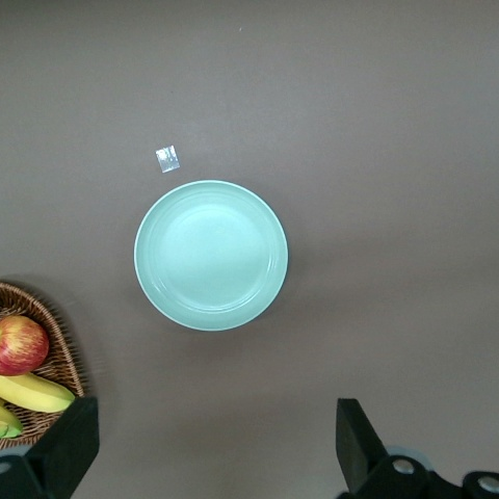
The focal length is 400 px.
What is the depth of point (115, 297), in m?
0.551
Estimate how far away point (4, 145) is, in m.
0.515
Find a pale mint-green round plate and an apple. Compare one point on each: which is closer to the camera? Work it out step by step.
Pale mint-green round plate: pixel (210, 243), depth ~ 54.0 cm
Apple: pixel (14, 347), depth ~ 48.3 cm
Depths: 48.3 < 54.0
Closer to the camera: apple
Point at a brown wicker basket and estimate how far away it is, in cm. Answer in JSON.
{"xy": [10, 300], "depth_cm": 52.3}
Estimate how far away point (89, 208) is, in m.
0.532
